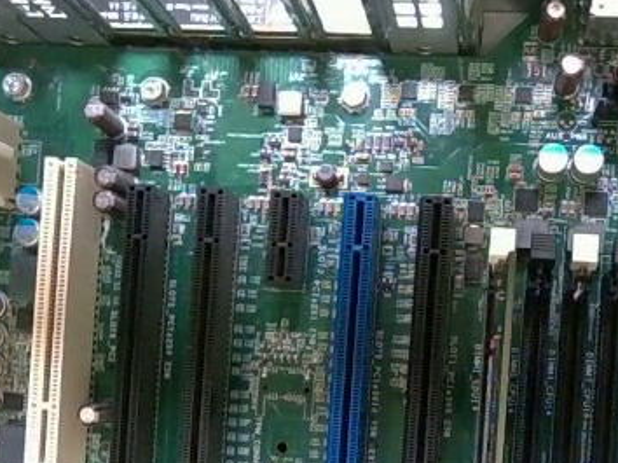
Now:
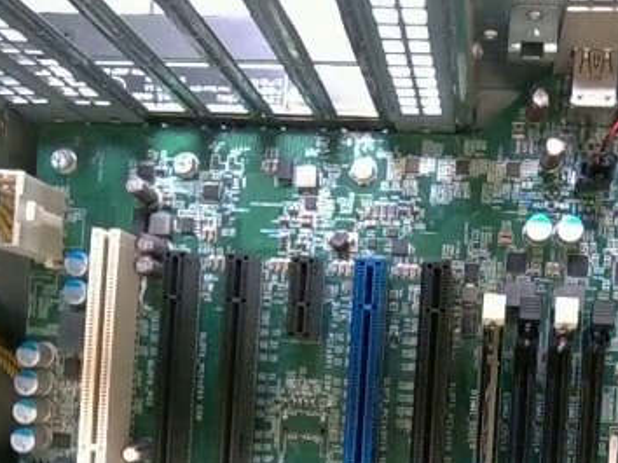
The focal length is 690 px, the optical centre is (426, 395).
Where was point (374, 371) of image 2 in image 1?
[365, 322]
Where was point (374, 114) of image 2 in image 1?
[367, 31]
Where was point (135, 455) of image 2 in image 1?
[93, 415]
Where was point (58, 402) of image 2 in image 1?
[9, 358]
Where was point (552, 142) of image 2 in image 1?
[569, 60]
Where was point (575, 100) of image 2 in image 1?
[595, 10]
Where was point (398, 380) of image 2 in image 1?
[393, 333]
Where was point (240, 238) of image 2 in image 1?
[214, 173]
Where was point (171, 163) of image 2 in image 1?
[139, 89]
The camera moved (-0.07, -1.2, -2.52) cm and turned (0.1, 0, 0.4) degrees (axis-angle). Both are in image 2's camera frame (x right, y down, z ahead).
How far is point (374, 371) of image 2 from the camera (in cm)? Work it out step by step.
In image 1: (365, 322)
Lens distortion: small
With the camera's turn undone = (365, 322) rotated by (-0.1, 0, -0.4) degrees = (365, 324)
Parallax in y = 324 - 371 = -47 px
Pixels from centre = 324 - 395 = -71 px
Depth = (focal length · move down - pixels from centre · move ahead) / parallax = (690 · (-1.2) - (-71) · (-2.52)) / (-47) = (-828 - 178.92) / (-47) = -1006.92 / (-47) = 21.4 cm
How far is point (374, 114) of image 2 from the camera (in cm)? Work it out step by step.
In image 1: (367, 31)
Lens distortion: small
With the camera's turn undone = (367, 31) rotated by (-0.1, 0, -0.4) degrees = (365, 33)
Parallax in y = 33 - 114 = -81 px
Pixels from centre = 33 - 395 = -362 px
Depth = (focal length · move down - pixels from centre · move ahead) / parallax = (690 · (-1.2) - (-362) · (-2.52)) / (-81) = (-828 - 912.24) / (-81) = -1740.24 / (-81) = 21.5 cm
